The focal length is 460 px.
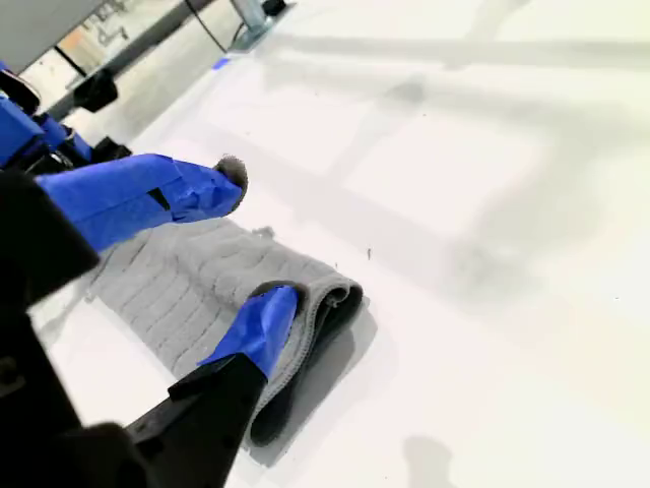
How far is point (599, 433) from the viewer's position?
150mm

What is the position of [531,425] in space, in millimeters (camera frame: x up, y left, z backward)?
(-64, -72, -163)

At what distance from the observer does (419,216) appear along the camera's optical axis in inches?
9.90

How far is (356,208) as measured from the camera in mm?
284

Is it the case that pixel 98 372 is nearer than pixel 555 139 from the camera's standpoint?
No

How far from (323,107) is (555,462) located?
12.06 inches

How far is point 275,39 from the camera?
1.777 feet

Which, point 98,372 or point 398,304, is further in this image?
point 98,372

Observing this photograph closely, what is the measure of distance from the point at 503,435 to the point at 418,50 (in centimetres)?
28.6

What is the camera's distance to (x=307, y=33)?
0.499m

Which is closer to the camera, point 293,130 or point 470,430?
point 470,430

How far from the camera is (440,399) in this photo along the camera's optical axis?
188mm

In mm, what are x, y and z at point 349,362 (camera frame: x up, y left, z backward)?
(-58, -10, -223)

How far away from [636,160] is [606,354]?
0.292ft

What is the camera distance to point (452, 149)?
0.267 m

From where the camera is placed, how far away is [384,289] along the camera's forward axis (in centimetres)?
23.7

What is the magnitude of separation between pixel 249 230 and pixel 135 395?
132 millimetres
